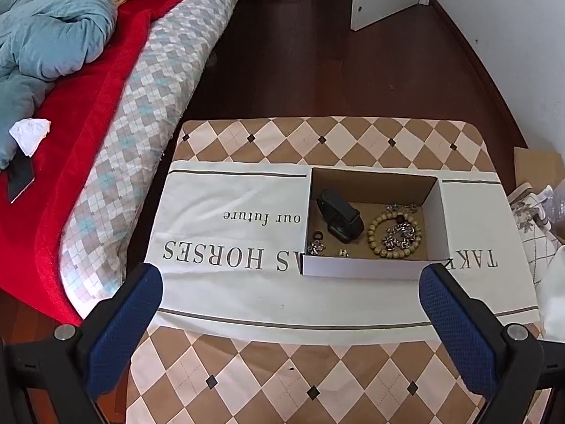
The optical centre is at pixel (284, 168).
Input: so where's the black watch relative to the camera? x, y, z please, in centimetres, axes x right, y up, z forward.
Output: (6.6, -5.8, 39.7)
